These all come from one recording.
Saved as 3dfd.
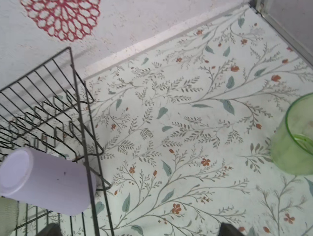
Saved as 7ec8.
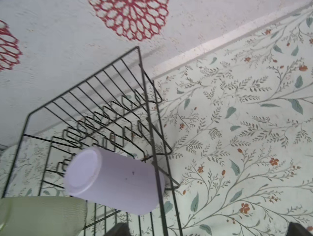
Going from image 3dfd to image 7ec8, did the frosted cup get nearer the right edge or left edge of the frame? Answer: right edge
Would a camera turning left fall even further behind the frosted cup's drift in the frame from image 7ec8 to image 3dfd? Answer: no
